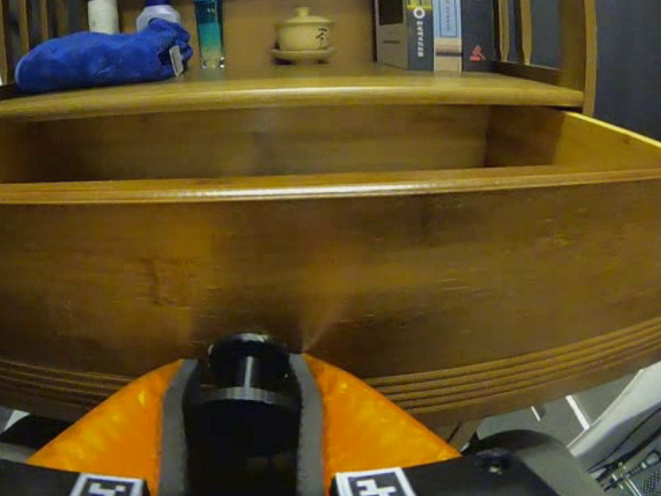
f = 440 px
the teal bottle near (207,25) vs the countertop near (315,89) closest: countertop
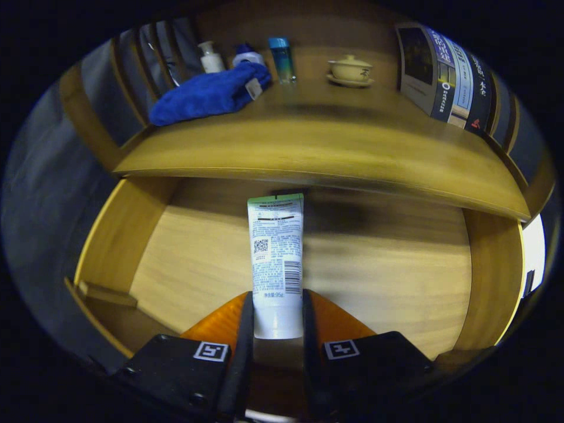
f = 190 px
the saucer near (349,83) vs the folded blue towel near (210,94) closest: folded blue towel
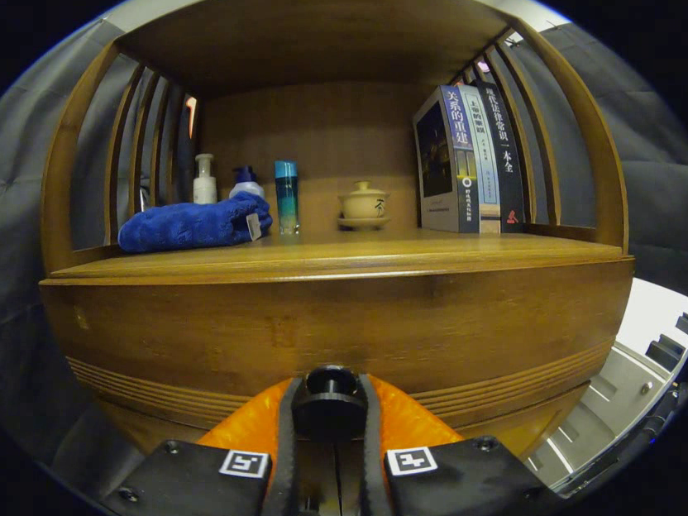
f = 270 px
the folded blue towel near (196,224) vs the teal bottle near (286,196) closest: folded blue towel
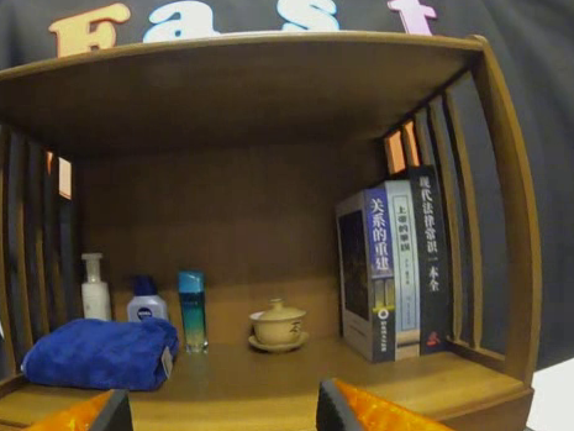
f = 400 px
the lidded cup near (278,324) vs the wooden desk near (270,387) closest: wooden desk
